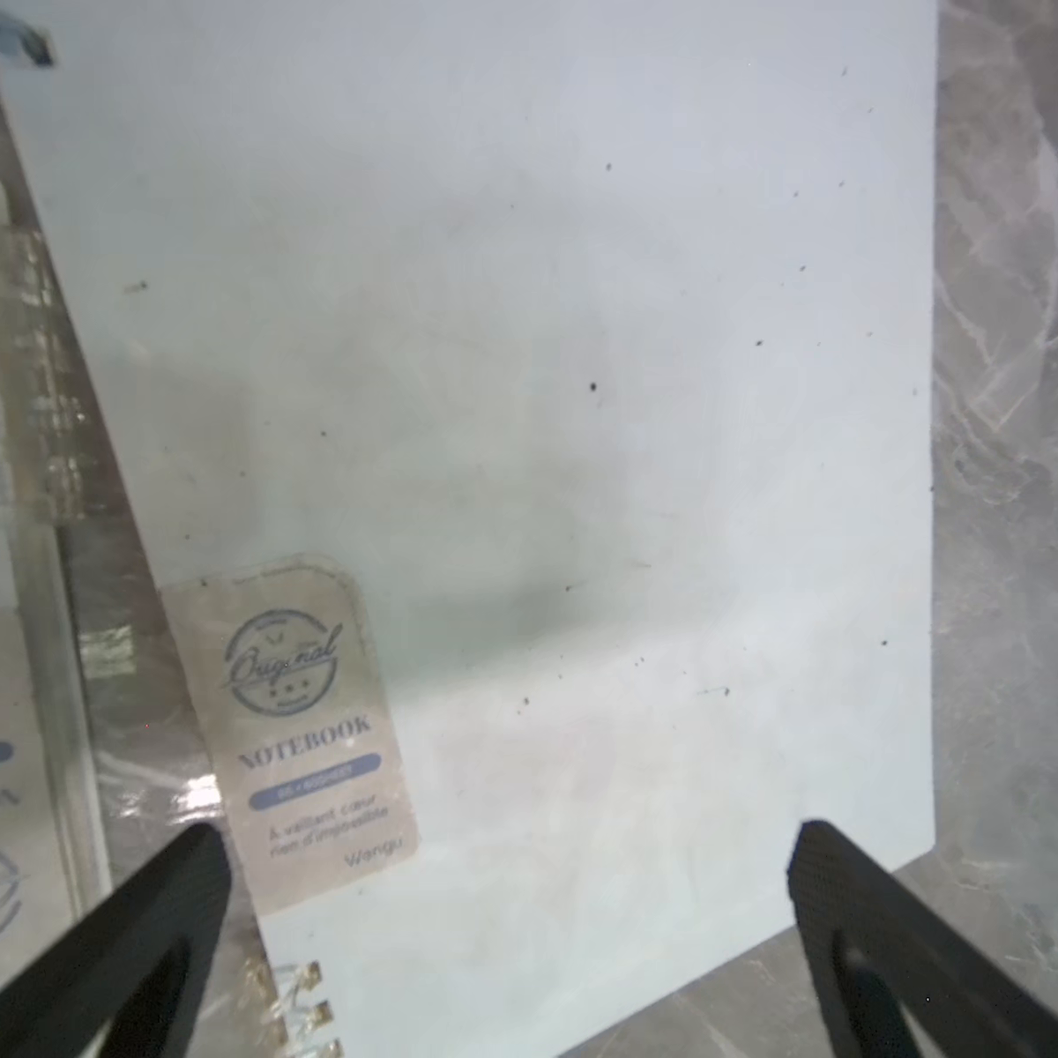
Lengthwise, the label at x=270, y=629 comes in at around 70 mm.
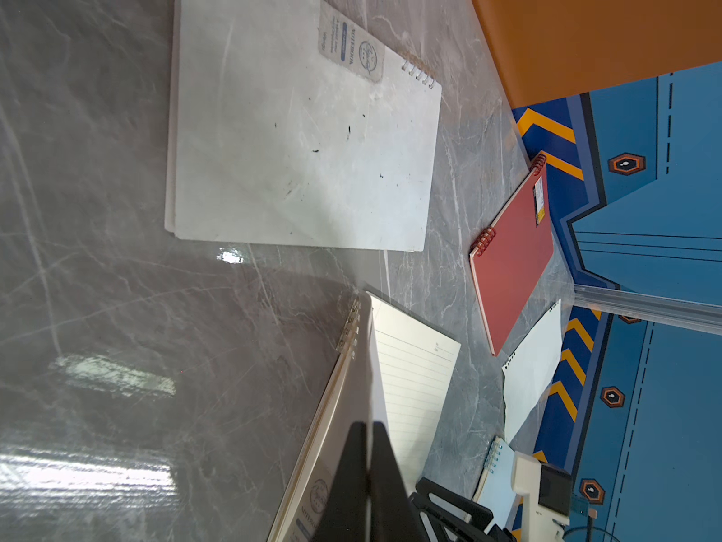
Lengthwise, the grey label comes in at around 56 mm.
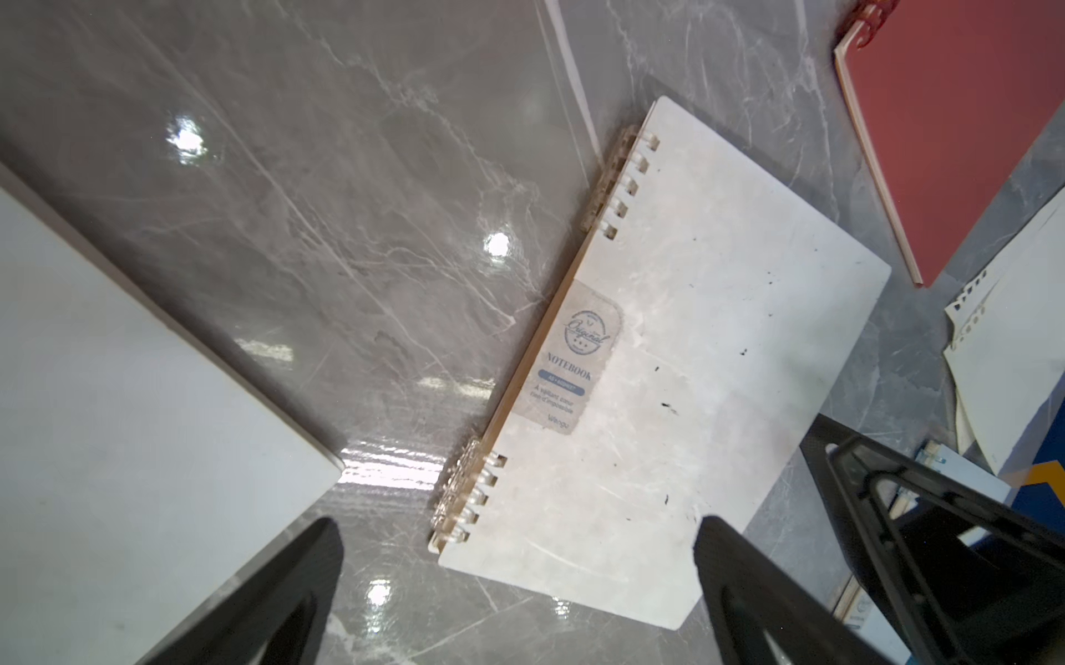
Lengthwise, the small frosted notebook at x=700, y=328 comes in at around 227 mm.
